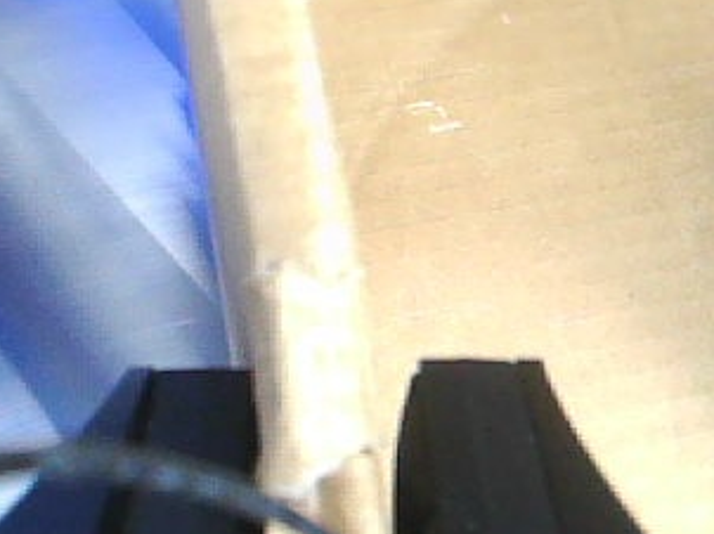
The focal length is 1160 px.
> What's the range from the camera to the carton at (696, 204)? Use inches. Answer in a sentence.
The z-distance from the camera to the carton at (696, 204) is 12.4 inches.
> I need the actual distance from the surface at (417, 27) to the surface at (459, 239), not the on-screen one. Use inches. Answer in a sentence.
The real-world distance between the surface at (417, 27) and the surface at (459, 239) is approximately 2.5 inches.
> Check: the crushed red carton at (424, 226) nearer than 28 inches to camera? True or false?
I don't see a crushed red carton.
